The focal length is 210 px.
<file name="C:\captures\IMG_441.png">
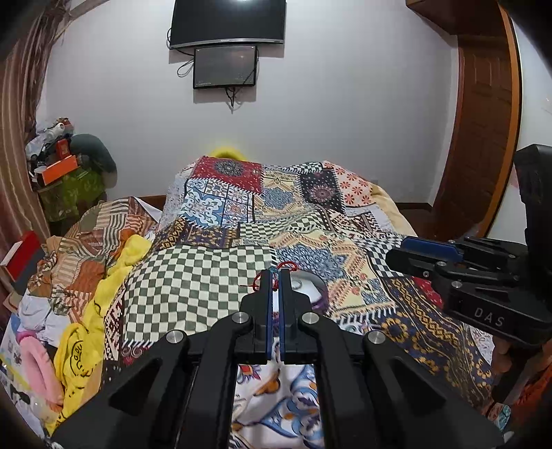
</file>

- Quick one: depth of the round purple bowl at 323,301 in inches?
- Approx. 9.7 in
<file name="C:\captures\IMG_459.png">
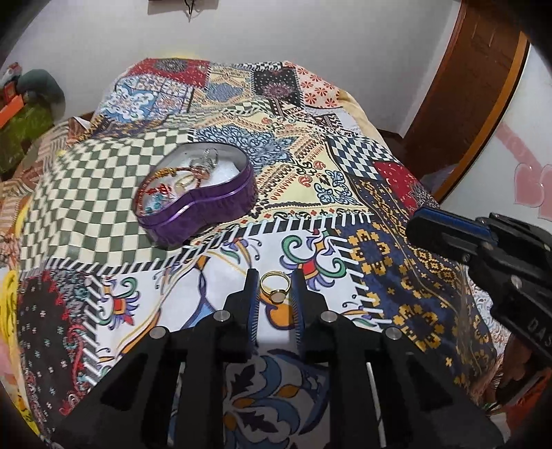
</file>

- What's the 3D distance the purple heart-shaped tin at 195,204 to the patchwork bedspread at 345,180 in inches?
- Approx. 6.3 in
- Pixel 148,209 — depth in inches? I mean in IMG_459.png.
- Approx. 5.5 in
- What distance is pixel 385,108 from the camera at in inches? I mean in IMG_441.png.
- Approx. 52.6 in
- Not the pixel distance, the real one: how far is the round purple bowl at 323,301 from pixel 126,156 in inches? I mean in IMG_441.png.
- Approx. 64.3 in
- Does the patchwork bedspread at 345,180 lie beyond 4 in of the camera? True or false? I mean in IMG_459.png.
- True
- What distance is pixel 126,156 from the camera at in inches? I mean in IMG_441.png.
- Approx. 48.4 in
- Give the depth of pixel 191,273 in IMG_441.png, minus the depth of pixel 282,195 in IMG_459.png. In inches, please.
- 5.4 in
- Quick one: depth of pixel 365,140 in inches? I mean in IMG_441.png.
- Approx. 58.0 in
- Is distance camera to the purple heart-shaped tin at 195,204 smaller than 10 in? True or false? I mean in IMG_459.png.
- True
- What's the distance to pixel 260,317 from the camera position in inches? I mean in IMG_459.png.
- Approx. 4.3 in
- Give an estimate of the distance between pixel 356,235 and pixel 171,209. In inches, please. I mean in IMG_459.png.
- Approx. 5.5 in
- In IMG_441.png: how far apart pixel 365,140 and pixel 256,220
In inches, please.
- Approx. 53.2 in
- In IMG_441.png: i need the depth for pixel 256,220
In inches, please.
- Approx. 22.1 in
